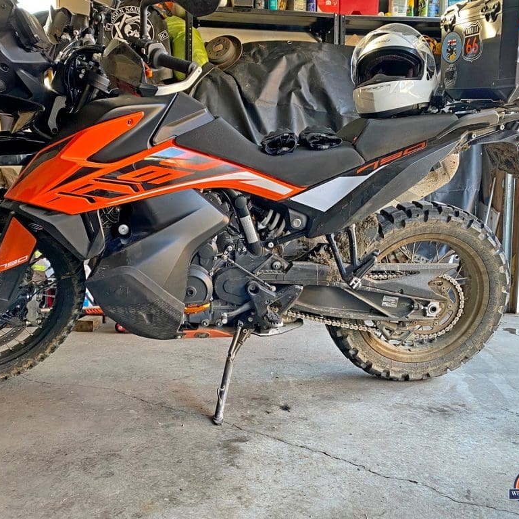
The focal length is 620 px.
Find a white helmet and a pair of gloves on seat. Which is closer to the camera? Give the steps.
White helmet: pixel (393, 72), depth ~ 220.5 cm
Pair of gloves on seat: pixel (304, 139), depth ~ 199.4 cm
Comparison: 199.4 < 220.5
Closer: pair of gloves on seat
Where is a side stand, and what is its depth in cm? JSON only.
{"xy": [228, 372], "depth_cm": 195.2}
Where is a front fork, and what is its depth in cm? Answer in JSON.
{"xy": [3, 274], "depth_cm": 194.1}
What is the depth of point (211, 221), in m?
1.862
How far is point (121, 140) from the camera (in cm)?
177.7
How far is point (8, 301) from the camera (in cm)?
195.9
